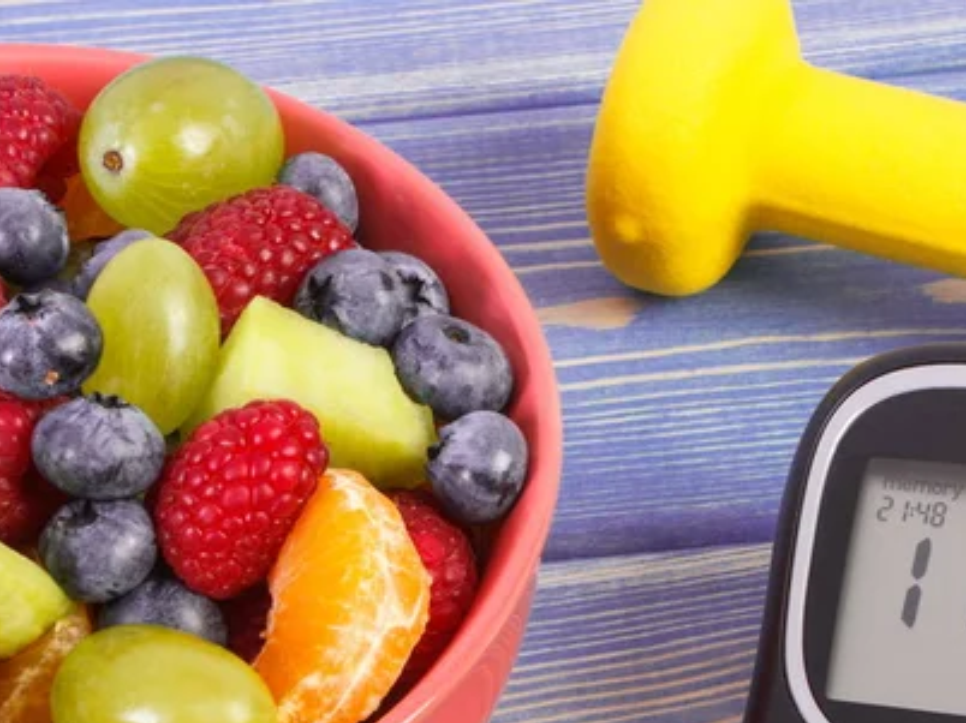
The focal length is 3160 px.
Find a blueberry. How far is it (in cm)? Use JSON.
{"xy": [97, 447], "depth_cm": 37.0}
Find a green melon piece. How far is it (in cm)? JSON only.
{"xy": [325, 392], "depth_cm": 39.0}
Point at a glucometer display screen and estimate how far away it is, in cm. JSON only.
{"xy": [959, 592], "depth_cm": 41.3}
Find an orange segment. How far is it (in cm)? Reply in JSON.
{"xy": [340, 611], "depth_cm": 36.7}
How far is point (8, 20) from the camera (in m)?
0.517
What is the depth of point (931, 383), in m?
0.420
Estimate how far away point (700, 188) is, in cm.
45.8
